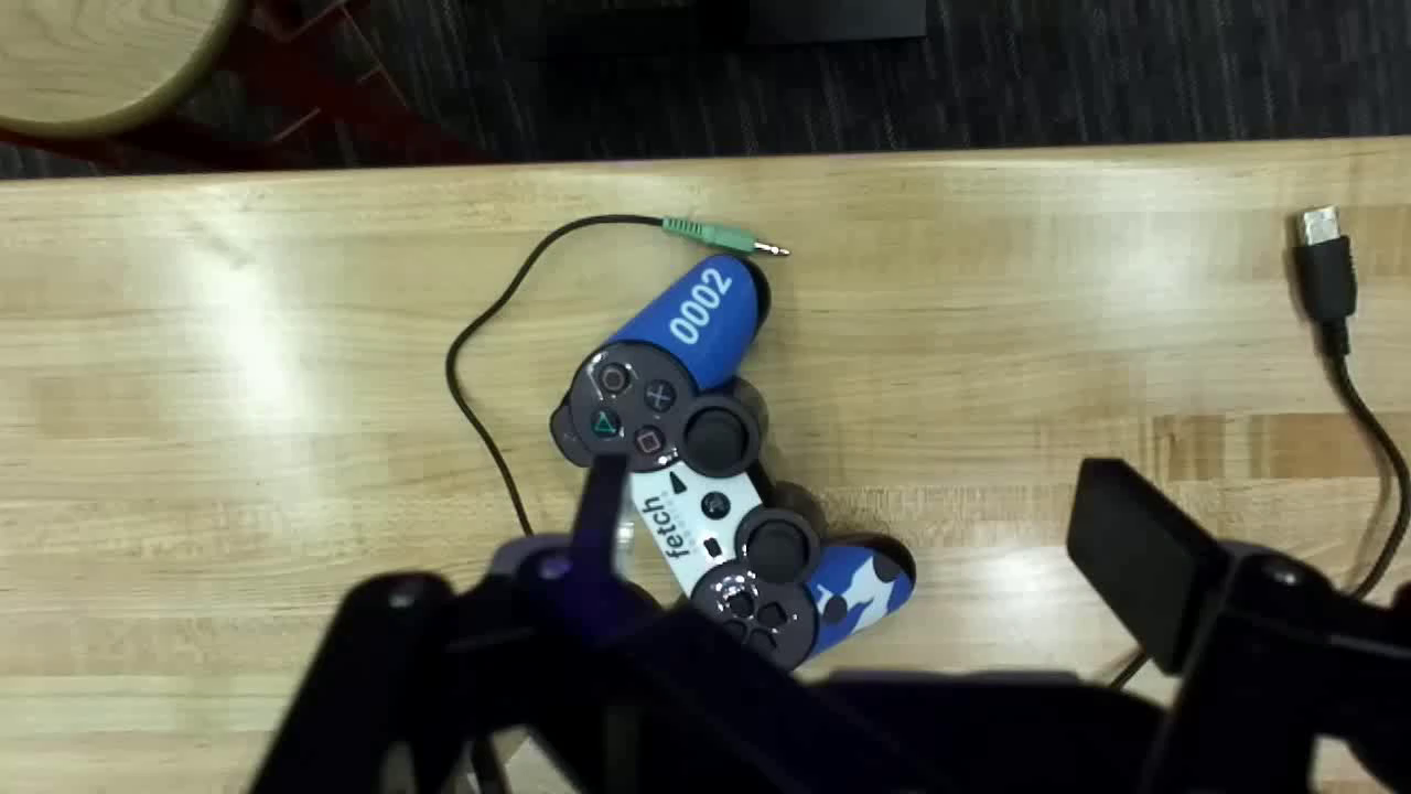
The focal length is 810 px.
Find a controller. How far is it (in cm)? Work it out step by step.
Pixel: (658, 406)
Edge pixels: (635, 316), (823, 650)
Span in pixels = √((823 − 635)² + (650 − 316)²) = 383 px
Actual span ≈ 13.7 cm
Depth = focal length × actual span ÷ span in pixels = 810 × 13.7 ÷ 383 = 29.0 cm
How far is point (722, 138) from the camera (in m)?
1.24
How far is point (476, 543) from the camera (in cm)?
34.2
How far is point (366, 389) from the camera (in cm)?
33.3
